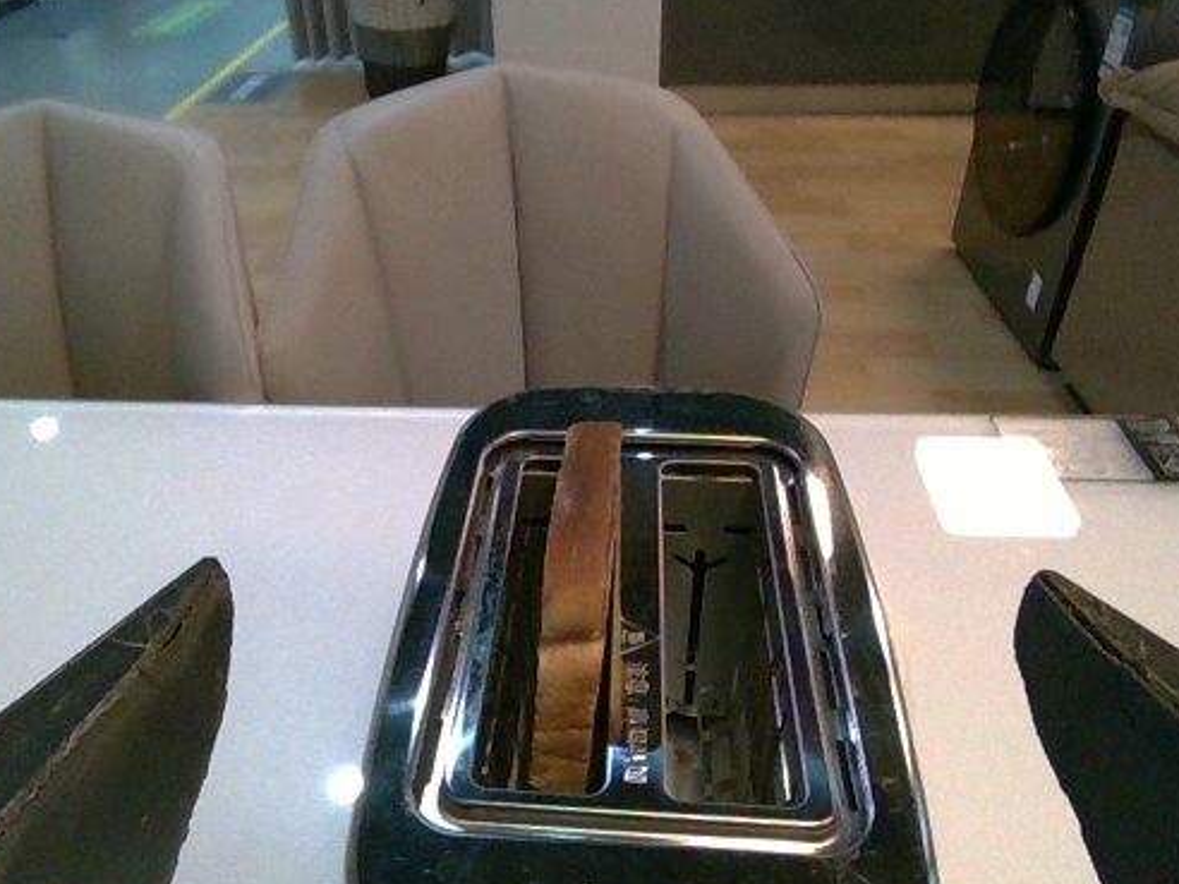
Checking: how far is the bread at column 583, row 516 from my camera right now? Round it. Depth: 12 in.
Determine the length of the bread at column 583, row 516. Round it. About 5 in, I think.
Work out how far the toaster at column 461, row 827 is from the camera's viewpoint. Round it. Estimated at 10 in.
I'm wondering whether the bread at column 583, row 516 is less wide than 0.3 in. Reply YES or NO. NO
